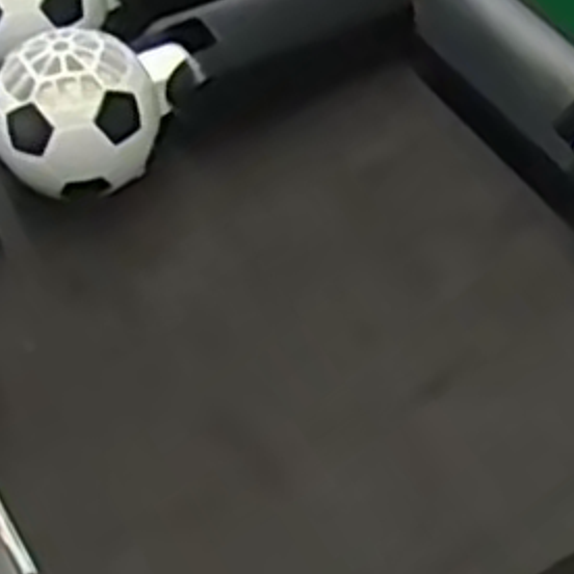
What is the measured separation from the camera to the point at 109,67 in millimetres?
474

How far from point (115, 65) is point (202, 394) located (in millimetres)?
129

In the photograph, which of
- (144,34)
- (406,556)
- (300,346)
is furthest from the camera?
(144,34)

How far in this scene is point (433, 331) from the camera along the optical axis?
0.444 m

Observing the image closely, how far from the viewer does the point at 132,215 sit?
1.656ft

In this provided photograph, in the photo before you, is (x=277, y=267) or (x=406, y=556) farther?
(x=277, y=267)

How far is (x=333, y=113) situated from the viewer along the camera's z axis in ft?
1.685

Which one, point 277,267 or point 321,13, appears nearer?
point 277,267

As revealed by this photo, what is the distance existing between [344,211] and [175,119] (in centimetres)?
8.0

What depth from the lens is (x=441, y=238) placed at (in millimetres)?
472

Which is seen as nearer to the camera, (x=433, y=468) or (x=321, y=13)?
(x=433, y=468)

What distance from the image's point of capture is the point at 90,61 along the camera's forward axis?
47.1cm

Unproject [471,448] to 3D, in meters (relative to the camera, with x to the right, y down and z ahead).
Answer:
(0.058, 0.051, 0.411)

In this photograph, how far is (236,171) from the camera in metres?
0.505

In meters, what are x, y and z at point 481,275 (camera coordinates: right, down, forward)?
(0.069, -0.004, 0.459)

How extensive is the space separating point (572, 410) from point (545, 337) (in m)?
0.031

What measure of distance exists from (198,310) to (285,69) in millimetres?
114

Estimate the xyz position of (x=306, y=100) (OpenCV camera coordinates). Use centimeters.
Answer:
(0.8, -7.5, 51.9)

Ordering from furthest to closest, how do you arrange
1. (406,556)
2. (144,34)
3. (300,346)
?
(144,34), (300,346), (406,556)

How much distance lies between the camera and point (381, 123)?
0.508 metres

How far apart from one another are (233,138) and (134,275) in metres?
0.074

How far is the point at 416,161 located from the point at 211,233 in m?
0.084

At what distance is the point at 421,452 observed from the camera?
41.3 cm
